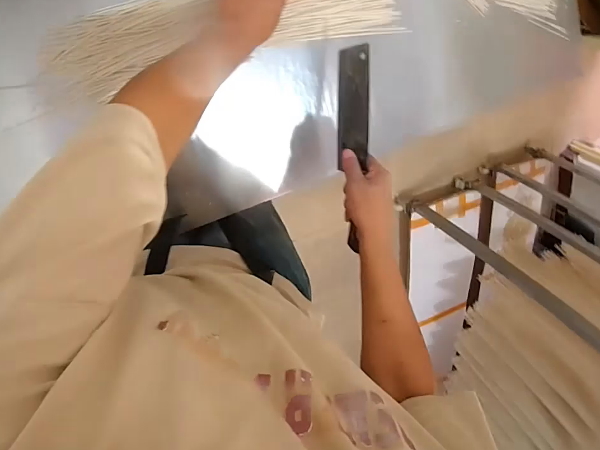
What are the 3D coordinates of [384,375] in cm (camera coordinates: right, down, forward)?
(10.7, 18.7, 45.4)

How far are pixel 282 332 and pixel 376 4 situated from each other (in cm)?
53.2

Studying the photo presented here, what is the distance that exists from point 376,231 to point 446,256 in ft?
4.379

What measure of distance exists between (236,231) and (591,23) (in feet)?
5.416

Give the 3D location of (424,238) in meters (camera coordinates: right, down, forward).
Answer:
(0.555, 0.065, 1.688)

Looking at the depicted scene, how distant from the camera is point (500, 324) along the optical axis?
1.395 m

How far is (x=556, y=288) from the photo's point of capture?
1.108m

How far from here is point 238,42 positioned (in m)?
0.419

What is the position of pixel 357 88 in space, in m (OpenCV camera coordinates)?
(0.084, -0.193, 0.530)

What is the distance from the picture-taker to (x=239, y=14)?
41.5 centimetres

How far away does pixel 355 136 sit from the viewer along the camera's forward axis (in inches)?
21.98

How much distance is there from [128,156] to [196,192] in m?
0.366

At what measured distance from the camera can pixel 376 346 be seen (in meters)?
0.470

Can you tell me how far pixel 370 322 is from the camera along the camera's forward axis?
486 millimetres

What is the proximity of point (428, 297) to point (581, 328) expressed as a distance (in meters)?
0.955

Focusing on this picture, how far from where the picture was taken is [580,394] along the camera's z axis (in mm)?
944

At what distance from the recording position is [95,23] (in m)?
0.451
